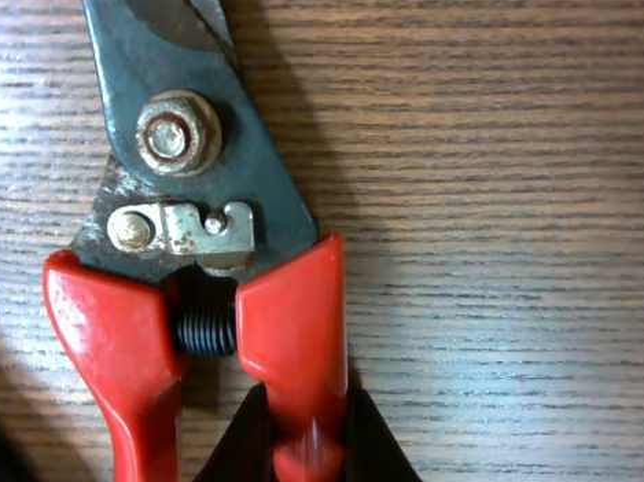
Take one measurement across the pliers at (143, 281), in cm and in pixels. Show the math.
True size ≈ 4.7 cm
Edge pixels: (50, 313), (313, 225)
Apparent size = sqrt((313 - 50)^2 + (313 - 225)^2) = 277 px
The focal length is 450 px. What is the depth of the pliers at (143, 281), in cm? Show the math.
Depth = focal length * true size / apparent size = 450 * 4.7 / 277 = 7.6 cm
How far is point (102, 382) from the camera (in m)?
0.079
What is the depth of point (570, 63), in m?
0.074
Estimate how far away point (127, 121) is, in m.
0.068
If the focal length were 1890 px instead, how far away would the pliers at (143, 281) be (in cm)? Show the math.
Depth = focal length * true size / apparent size = 1890 * 4.7 / 277 = 32.1 cm
